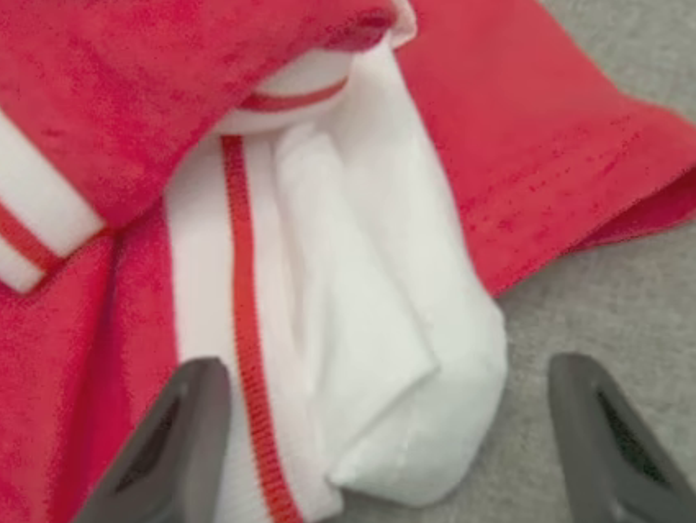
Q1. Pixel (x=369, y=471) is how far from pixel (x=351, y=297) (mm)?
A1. 22 millimetres.

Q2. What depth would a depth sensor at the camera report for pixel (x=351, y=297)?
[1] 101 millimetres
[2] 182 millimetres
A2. 1

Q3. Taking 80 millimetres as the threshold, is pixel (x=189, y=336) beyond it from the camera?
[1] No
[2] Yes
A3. 2

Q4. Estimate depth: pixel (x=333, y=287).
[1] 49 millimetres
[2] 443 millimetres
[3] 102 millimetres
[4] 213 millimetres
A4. 3

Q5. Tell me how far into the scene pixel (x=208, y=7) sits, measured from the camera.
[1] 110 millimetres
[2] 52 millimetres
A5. 1

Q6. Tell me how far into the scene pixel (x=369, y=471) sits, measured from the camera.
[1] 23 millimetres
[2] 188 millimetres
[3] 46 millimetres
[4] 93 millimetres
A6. 4

